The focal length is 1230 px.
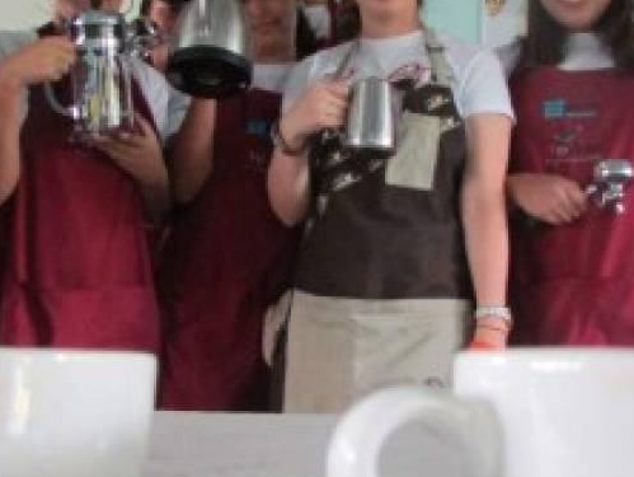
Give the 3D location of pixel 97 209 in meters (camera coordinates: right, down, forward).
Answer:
(-0.28, -0.04, 1.58)

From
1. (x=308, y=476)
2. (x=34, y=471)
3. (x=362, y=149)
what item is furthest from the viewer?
(x=362, y=149)

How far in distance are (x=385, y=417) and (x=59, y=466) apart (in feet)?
0.34

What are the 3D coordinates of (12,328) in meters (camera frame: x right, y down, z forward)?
(-0.38, 0.11, 1.57)

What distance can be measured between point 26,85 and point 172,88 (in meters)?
0.28

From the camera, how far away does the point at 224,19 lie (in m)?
1.38

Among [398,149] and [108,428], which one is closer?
[108,428]

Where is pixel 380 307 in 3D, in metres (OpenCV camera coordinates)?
(0.08, 0.08, 1.50)

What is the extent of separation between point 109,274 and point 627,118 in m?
0.70

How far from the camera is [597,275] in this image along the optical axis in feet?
5.07

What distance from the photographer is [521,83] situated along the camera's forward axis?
1.67 m

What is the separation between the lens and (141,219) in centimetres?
164

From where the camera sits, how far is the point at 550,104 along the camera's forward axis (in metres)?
1.63

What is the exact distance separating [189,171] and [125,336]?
0.80ft

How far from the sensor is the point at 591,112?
1.61 meters

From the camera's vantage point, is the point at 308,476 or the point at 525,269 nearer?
the point at 308,476

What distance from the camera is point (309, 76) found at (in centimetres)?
162

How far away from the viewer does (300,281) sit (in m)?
1.56

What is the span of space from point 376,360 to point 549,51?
51 centimetres

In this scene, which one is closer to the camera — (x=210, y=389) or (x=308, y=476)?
(x=308, y=476)

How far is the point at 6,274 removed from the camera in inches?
63.5

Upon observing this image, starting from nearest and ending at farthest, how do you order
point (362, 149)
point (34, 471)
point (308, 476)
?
point (34, 471)
point (308, 476)
point (362, 149)

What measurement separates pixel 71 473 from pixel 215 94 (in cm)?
113
